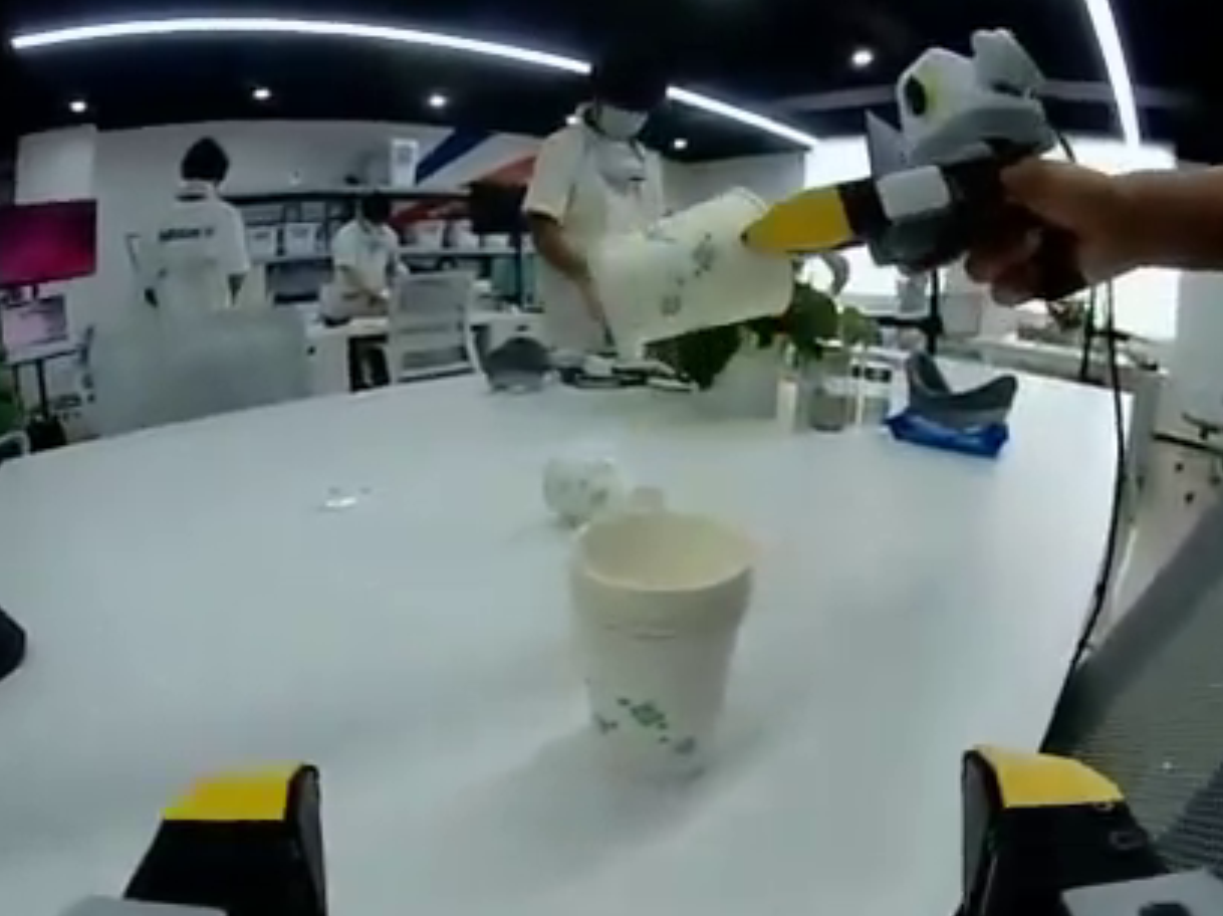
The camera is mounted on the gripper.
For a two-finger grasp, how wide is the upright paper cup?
6.3 centimetres
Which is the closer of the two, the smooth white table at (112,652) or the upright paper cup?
the upright paper cup
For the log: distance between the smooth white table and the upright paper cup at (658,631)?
36.4 centimetres
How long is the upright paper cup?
9.6 centimetres
